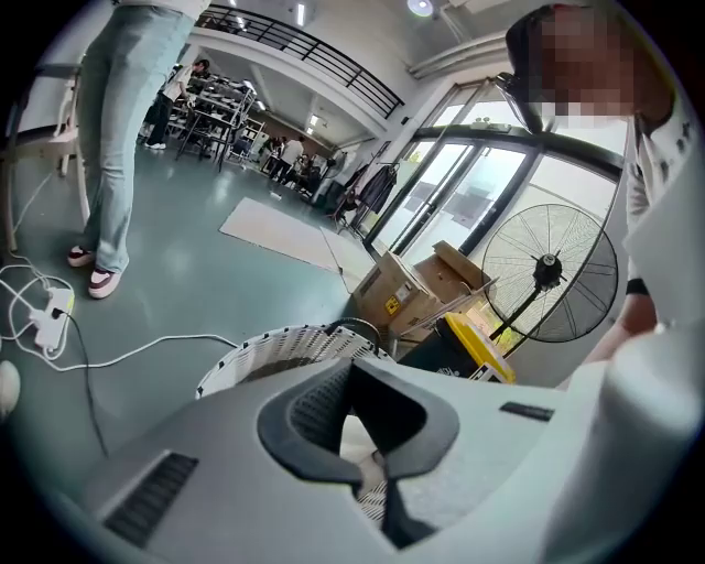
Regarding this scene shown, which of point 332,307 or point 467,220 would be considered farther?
point 467,220

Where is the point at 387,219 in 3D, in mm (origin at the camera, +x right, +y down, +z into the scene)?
(650, -1029, 2793)

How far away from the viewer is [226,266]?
2.650ft

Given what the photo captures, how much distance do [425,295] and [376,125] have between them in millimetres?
4579

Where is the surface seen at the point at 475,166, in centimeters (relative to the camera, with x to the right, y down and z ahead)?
(166.6, -148.8, 166.4)

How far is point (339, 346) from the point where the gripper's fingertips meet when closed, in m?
0.303

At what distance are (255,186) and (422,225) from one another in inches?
103.30

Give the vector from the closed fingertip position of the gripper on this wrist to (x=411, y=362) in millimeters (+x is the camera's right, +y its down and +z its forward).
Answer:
(249, 301, 524)

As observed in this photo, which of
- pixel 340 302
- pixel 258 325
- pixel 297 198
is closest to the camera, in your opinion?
pixel 258 325

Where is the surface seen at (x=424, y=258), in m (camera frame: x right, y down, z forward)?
(0.951, -0.258, 2.016)

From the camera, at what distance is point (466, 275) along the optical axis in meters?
1.027

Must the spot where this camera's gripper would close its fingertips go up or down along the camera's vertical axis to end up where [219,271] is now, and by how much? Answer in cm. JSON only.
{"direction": "up", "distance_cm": 9.0}

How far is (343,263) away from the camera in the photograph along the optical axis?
179.2cm

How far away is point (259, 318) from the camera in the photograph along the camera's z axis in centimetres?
71.1

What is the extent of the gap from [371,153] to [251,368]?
15.527 ft

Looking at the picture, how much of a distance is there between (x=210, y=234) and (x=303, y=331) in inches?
42.90

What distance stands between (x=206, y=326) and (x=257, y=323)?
217mm

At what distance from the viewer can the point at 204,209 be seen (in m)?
1.037

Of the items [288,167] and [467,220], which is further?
[288,167]

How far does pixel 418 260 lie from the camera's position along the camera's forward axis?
2.085 m

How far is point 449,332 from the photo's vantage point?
531mm

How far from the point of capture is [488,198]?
1451mm

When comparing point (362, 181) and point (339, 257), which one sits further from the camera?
point (362, 181)

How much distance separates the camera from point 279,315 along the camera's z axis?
0.797 m

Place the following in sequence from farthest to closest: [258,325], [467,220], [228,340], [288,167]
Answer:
1. [288,167]
2. [467,220]
3. [258,325]
4. [228,340]

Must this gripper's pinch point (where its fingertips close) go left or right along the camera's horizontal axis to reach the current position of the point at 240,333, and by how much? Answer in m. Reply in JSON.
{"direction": "left", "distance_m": 0.457}

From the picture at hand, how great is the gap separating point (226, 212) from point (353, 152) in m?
3.866
